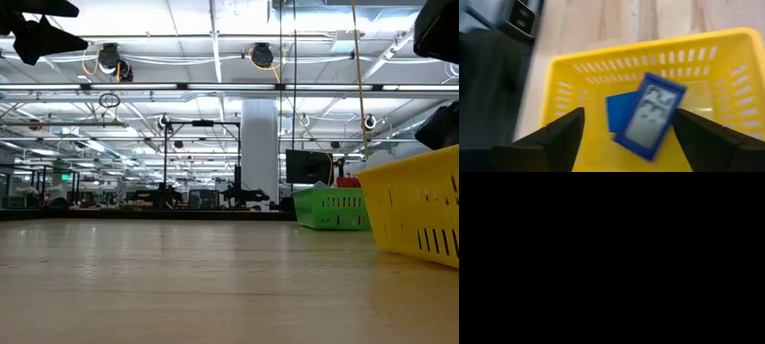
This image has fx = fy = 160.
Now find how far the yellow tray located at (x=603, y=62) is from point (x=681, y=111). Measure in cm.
7.6 cm.

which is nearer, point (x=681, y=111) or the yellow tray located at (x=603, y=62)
Point (x=681, y=111).

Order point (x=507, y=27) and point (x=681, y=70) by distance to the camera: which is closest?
Point (x=681, y=70).

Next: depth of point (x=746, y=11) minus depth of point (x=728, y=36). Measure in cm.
5.0 cm.

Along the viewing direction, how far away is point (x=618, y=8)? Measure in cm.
20.5 cm.

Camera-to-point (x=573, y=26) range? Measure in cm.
22.6 cm.

